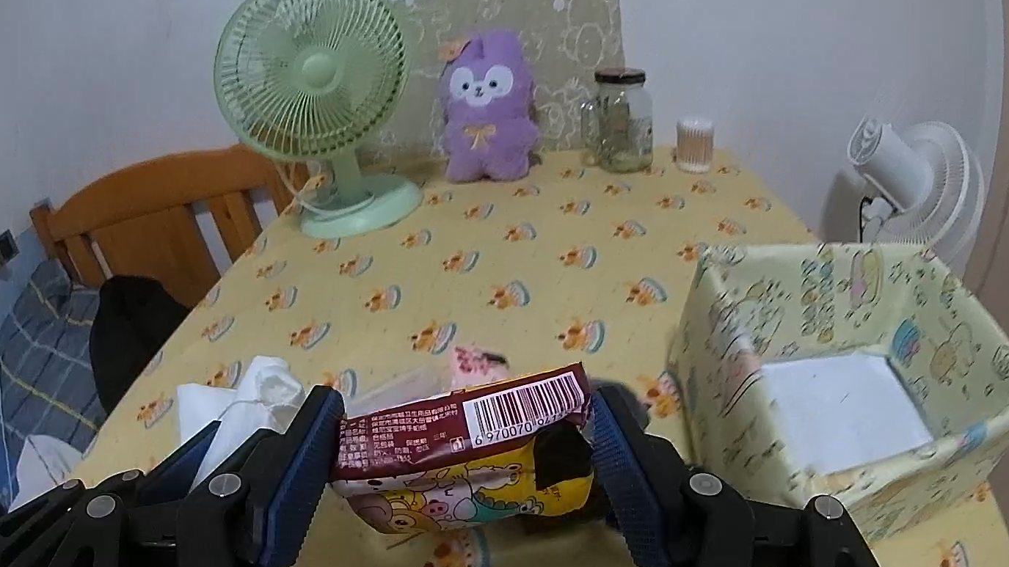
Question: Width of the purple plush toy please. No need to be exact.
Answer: 12 cm

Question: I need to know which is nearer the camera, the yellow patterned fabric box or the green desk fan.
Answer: the yellow patterned fabric box

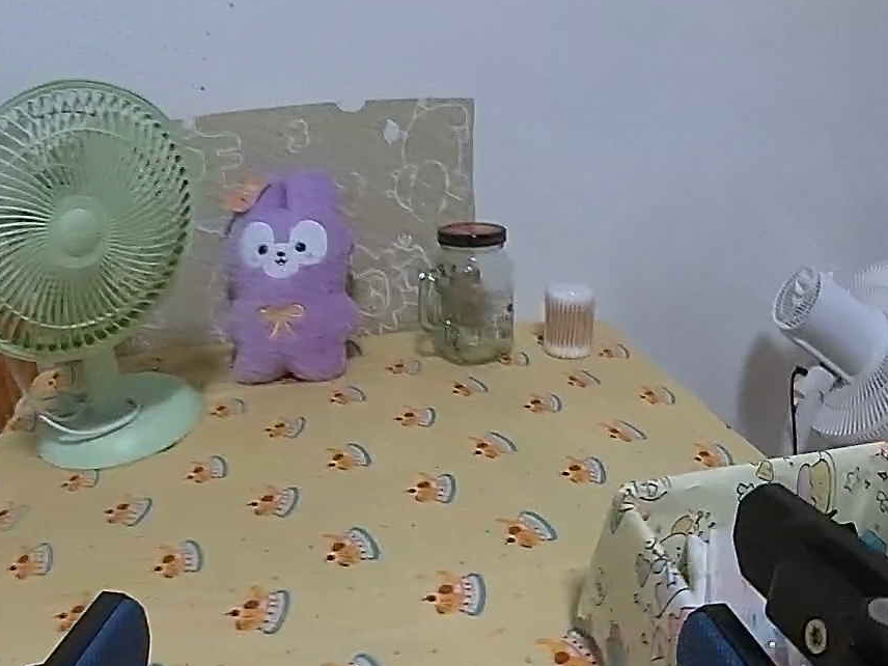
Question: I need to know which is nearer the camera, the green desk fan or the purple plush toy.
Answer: the green desk fan

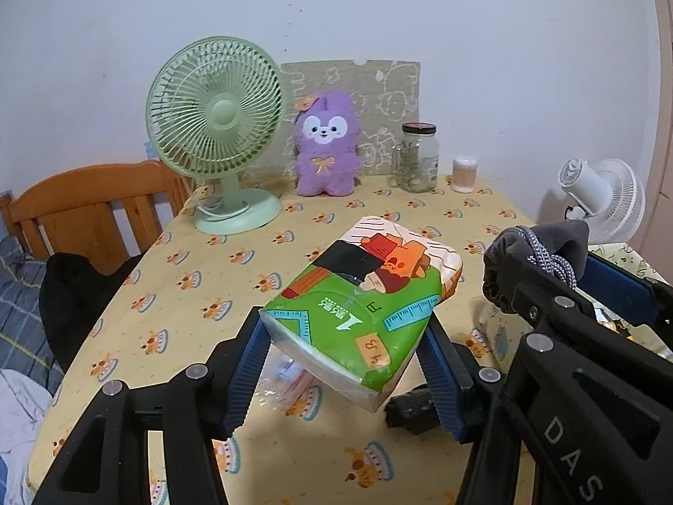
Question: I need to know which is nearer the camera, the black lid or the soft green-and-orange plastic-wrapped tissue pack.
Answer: the soft green-and-orange plastic-wrapped tissue pack

